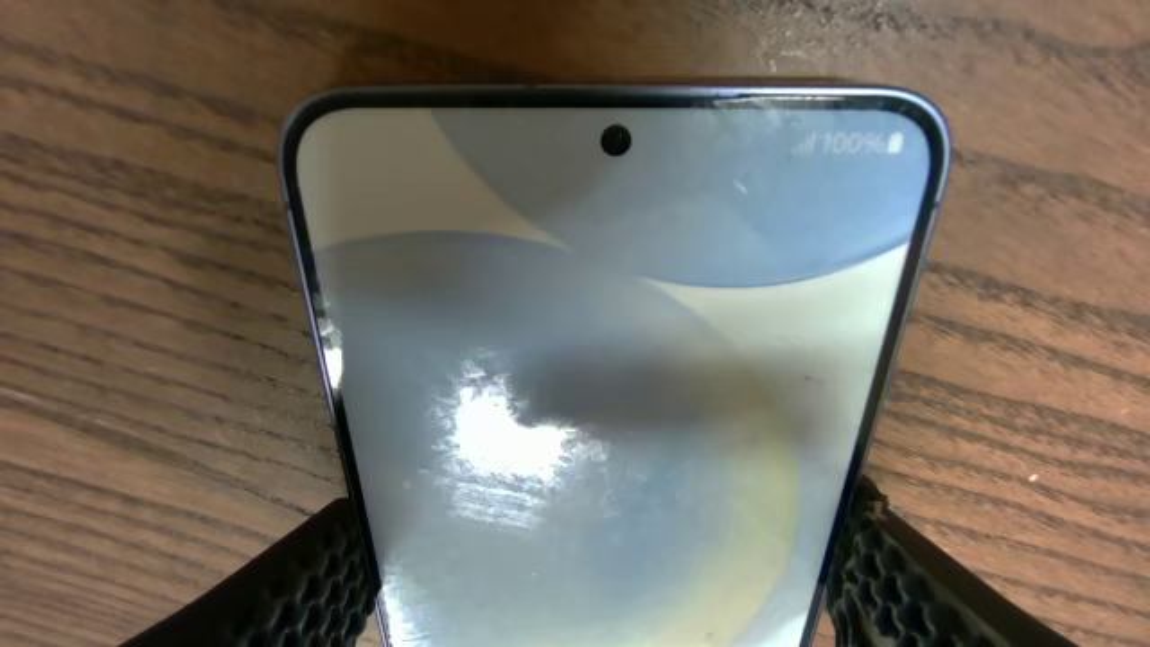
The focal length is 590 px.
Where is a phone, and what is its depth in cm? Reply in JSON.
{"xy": [613, 261], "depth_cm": 7.1}
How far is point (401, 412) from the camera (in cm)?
8.1
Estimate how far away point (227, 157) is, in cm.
7.4
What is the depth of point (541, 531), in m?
0.090
